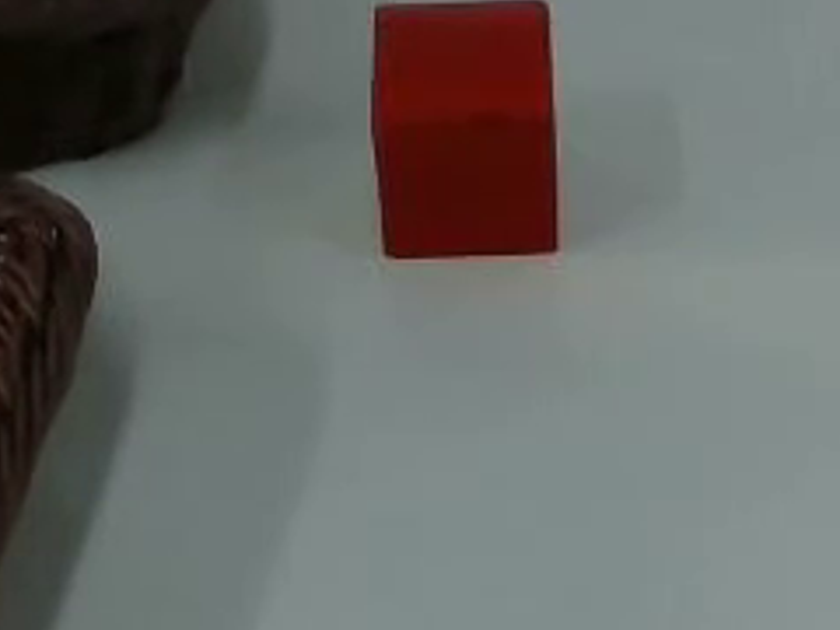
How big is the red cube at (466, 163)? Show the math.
Physical size: about 6.6 cm
Edge pixels: (460, 3), (470, 252)
Apparent size = sqrt((470 - 460)^2 + (252 - 3)^2) = 249 px
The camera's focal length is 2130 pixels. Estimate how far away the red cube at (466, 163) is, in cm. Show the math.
Distance from the camera = focal length * physical size / apparent size = 2130 * 6.6 / 249 = 56.5 cm
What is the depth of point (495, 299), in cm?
58.1
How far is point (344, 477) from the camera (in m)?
0.541
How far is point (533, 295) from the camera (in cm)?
58.1
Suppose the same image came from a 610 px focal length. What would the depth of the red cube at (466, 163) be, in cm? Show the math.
Distance from the camera = focal length * physical size / apparent size = 610 * 6.6 / 249 = 16.2 cm
